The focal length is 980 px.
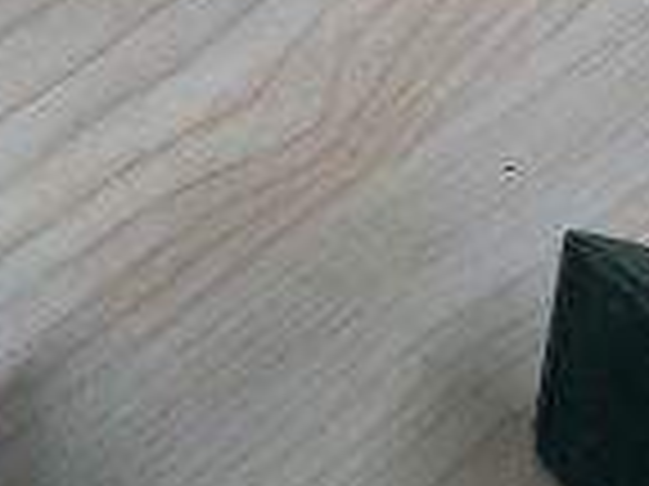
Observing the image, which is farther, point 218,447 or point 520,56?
point 520,56

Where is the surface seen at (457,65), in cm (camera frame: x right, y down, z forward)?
(1.7, -2.3, 13.4)

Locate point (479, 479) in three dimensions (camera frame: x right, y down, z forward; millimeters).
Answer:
(16, 25, 105)

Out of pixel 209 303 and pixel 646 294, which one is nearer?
pixel 646 294

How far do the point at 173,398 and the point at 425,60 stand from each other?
0.058 m

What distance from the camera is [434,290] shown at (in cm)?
11.6

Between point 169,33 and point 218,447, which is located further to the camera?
point 169,33

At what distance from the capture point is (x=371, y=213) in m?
0.120

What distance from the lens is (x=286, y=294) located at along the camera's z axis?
11.3cm

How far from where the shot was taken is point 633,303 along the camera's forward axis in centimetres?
8.5

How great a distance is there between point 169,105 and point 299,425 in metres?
0.045

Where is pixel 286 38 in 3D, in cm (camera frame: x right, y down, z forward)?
(-0.6, -2.7, 13.2)

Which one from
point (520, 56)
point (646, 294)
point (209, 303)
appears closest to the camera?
point (646, 294)

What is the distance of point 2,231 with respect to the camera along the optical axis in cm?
11.2

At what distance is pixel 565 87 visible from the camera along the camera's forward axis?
0.134 m

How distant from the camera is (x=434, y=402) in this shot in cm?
10.9

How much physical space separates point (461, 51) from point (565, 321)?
0.170 ft

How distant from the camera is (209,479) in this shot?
10.1 cm

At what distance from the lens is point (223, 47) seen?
0.130 m

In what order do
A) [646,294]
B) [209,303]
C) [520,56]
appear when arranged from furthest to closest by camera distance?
[520,56], [209,303], [646,294]

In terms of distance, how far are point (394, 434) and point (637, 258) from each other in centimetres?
3.1

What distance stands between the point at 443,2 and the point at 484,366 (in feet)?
0.176

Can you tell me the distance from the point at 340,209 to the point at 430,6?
35mm
